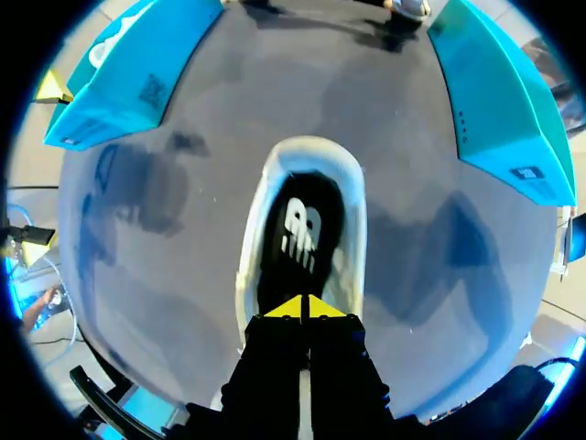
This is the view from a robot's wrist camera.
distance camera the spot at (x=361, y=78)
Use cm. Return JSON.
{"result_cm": 18.1}
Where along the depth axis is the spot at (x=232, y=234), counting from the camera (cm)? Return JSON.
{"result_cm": 19.5}
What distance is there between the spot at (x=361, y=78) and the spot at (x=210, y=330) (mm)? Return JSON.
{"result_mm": 378}
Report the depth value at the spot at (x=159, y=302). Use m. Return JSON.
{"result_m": 0.204}
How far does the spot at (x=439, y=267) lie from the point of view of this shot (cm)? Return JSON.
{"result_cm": 20.0}
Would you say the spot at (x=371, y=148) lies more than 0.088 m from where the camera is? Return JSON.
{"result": true}
